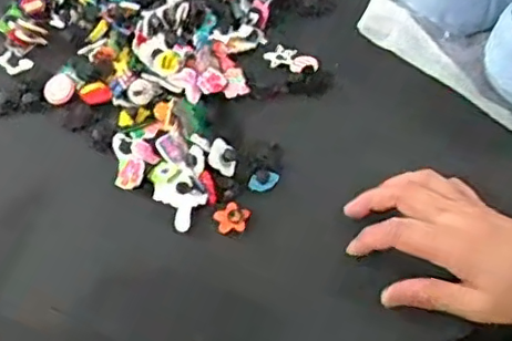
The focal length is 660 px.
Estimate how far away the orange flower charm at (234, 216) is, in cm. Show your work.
Opposite edges: (212, 216), (251, 216)
Real size ≈ 2.9 cm
Apparent size = 251 - 212 = 39 px
Distance from the camera = focal length · real size / apparent size = 660 · 2.9 / 39 = 49.1 cm
